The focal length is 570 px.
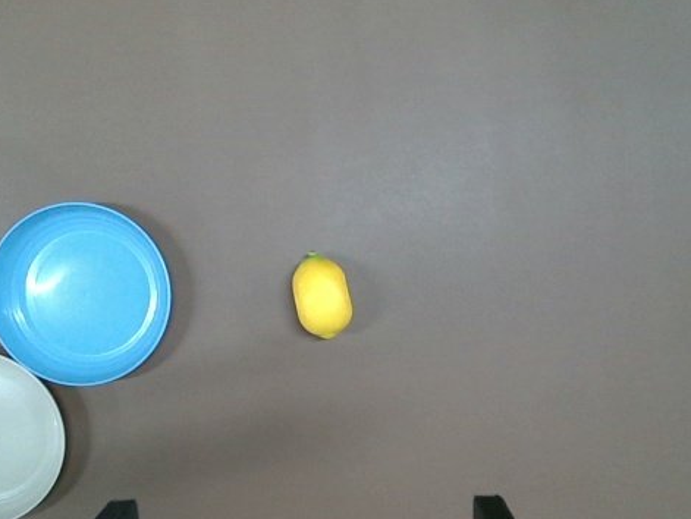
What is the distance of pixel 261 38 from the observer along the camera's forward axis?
63.4cm

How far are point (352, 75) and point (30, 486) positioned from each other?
57.6 cm

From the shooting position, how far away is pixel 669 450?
64.3cm

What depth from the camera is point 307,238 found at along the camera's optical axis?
635mm

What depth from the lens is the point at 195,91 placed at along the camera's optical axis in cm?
63.2

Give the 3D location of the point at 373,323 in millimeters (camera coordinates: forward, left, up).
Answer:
(636, -31, -72)

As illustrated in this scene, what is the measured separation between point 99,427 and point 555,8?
2.268 feet

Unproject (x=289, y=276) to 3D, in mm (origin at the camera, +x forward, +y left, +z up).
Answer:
(634, 62, -19)

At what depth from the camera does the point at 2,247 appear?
0.60 metres

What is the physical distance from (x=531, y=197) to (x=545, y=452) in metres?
0.29

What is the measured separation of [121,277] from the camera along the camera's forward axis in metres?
0.62

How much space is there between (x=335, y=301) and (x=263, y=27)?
31.0cm

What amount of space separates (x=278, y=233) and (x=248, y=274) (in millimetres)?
56

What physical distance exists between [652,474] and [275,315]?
1.560 ft

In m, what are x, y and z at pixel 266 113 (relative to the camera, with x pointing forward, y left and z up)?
(0.634, 0.087, 0.159)

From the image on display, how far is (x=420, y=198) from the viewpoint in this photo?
25.08 inches

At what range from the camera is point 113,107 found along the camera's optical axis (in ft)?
2.07

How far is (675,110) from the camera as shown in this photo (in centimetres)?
64.3
